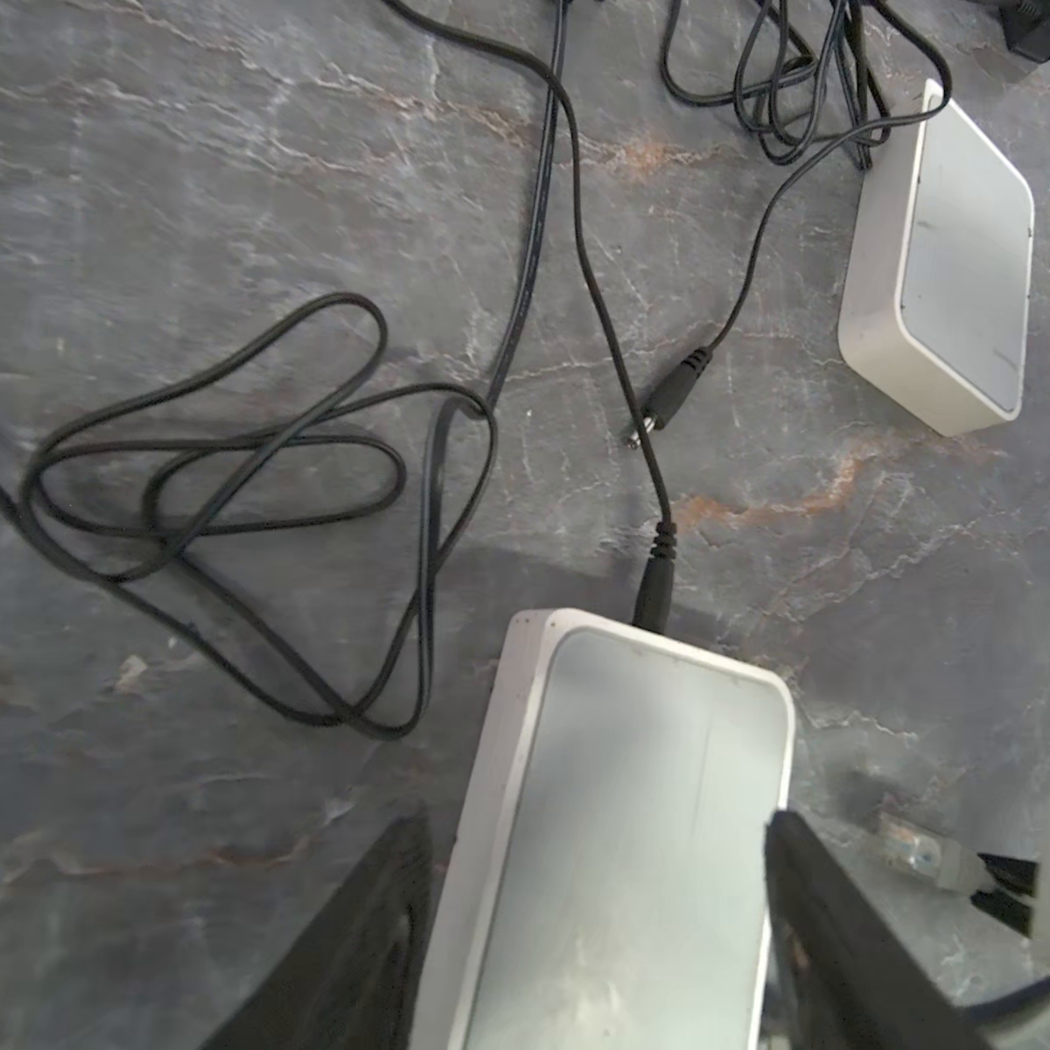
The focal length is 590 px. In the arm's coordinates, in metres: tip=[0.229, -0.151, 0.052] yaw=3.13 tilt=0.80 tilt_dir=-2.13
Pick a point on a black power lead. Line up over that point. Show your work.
Black power lead: at (653, 583)
Going straight down, the gripper lands at: (528, 824)
Gap right in the picture ≈ 0.034 m
Gap up in the picture ≈ 0.044 m
Picture right, in the arm's axes = (cos(yaw), sin(yaw)) = (cos(3.13), sin(3.13)) = (-1.000, 0.012)
Picture up, in the arm's axes = (-sin(yaw), cos(yaw)) = (-0.012, -1.000)
Move = gap right × picture right + gap up × picture up = 0.034 × (-1.000, 0.012) + 0.044 × (-0.012, -1.000) = (-0.035, -0.044) m
Goal = tip + move = (0.229, -0.151) + (-0.035, -0.044) = (0.194, -0.195) m
Distance to move = √((-0.035)² + (-0.044)²) = 0.056 m
Lined up before the move (within 0.02 m)? 0.056 ≥ 0.02, so no
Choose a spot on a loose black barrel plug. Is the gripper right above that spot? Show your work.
Loose black barrel plug: at (675, 390)
Going straight down, the gripper lands at: (528, 824)
Gap right in the picture ≈ 0.047 m
Gap up in the picture ≈ 0.094 m
Picture right, in the arm's axes = (cos(yaw), sin(yaw)) = (cos(3.13), sin(3.13)) = (-1.000, 0.012)
Picture up, in the arm's axes = (-sin(yaw), cos(yaw)) = (-0.012, -1.000)
Move = gap right × picture right + gap up × picture up = 0.047 × (-1.000, 0.012) + 0.094 × (-0.012, -1.000) = (-0.048, -0.093) m
Goal = tip + move = (0.229, -0.151) + (-0.048, -0.093) = (0.181, -0.244) m
Distance to move = √((-0.048)² + (-0.093)²) = 0.105 m
Lined up (within 0.02 m)? 0.105 ≥ 0.02, so no
